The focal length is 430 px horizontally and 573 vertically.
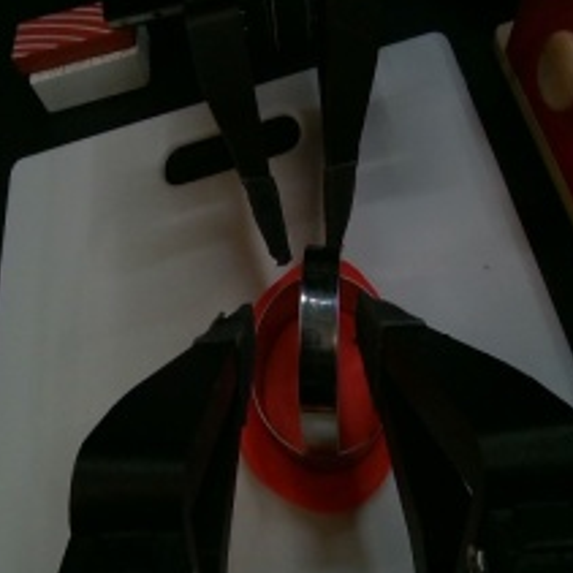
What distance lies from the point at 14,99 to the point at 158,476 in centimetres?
30.9

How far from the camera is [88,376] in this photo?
216mm

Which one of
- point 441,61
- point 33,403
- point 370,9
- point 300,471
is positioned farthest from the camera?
point 441,61

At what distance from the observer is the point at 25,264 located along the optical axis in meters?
0.244

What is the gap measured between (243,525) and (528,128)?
0.213m

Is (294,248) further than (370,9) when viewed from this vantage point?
Yes

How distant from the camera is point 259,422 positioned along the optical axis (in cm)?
18.1

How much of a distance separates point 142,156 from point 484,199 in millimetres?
198

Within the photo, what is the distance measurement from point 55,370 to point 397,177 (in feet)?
0.647

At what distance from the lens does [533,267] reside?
0.205 m

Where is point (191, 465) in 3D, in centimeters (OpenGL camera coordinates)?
(-1.6, -2.3, -7.4)

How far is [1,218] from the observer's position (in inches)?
10.21

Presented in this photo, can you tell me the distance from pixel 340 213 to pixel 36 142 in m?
0.219

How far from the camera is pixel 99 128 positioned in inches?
10.79

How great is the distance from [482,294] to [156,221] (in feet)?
0.576

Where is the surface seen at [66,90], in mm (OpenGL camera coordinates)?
(-145, 96, -272)

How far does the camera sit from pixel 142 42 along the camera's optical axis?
27.6 centimetres

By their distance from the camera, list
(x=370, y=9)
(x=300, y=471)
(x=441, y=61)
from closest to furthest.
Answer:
(x=370, y=9), (x=300, y=471), (x=441, y=61)

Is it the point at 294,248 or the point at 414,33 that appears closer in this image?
the point at 294,248

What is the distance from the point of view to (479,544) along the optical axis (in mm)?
74

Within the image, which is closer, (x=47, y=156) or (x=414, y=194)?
(x=414, y=194)

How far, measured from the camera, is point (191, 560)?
0.074 meters

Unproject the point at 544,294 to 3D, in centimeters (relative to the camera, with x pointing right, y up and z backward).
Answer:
(12.1, -0.3, -20.0)
